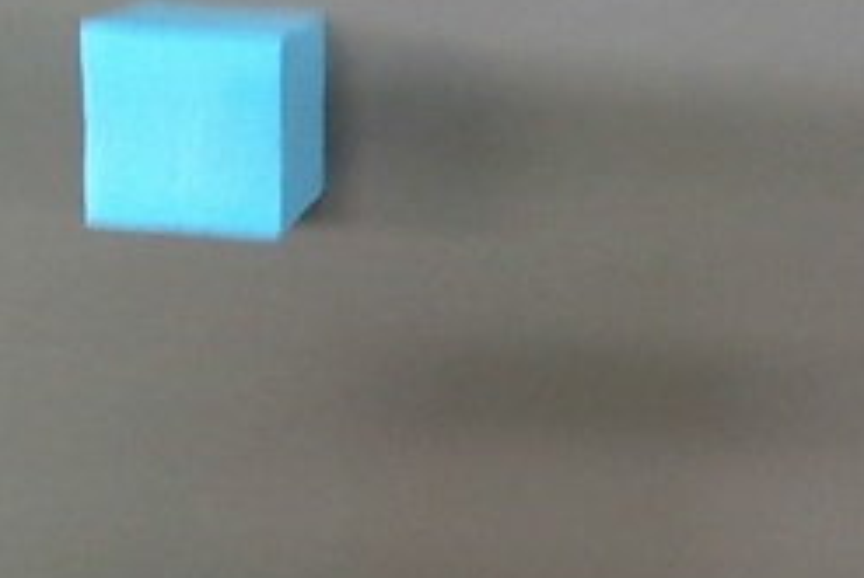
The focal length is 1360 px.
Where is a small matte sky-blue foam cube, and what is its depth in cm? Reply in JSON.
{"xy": [204, 99], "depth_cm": 40.5}
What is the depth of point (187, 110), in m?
0.41
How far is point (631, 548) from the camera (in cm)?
51.2
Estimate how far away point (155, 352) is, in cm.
49.2
